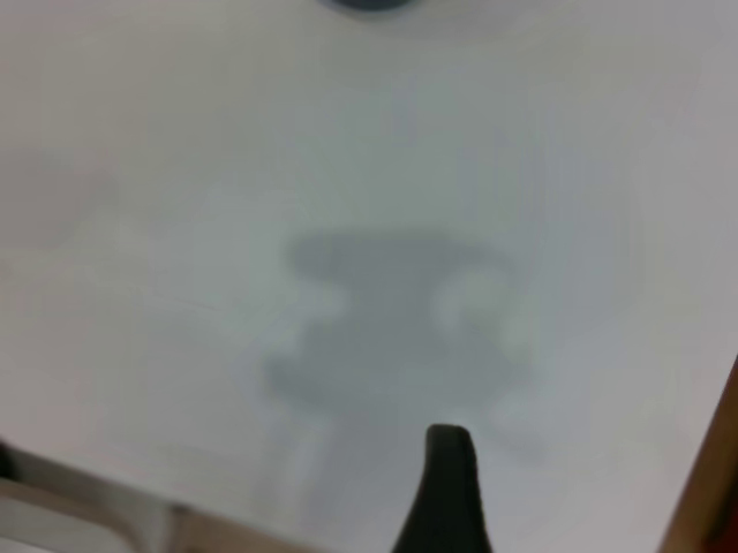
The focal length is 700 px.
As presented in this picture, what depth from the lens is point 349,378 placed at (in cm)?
42.6

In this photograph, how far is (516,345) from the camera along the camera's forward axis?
1.453 feet

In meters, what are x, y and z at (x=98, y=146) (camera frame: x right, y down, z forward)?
(-0.151, -0.078, 0.404)

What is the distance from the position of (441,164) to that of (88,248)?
0.705 feet

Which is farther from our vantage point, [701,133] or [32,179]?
[701,133]

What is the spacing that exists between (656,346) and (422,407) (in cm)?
15.9

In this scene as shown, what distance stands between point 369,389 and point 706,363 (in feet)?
0.732

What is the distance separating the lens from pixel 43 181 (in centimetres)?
39.9

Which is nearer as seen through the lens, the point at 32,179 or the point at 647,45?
the point at 32,179

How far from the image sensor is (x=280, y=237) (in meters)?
0.420

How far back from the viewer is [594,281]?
45.1cm

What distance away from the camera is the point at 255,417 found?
417mm

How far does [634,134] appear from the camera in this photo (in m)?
0.454

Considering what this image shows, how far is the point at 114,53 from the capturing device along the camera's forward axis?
40.6 cm

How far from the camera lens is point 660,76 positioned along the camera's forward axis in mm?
457

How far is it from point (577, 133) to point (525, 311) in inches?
4.67

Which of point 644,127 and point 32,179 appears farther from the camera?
point 644,127

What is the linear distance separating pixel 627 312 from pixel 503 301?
0.274 feet

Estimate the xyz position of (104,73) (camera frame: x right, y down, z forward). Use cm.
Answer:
(-14.8, -12.0, 40.5)

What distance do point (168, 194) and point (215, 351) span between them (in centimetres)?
9.6

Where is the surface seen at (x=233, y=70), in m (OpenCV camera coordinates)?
(-0.076, -0.125, 0.416)
